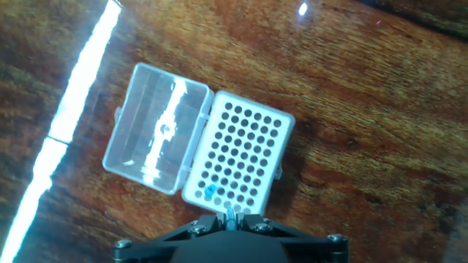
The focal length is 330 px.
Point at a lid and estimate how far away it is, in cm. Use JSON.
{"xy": [161, 117], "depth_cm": 38.9}
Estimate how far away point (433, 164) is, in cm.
38.5
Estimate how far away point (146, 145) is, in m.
0.390
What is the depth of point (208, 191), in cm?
33.2
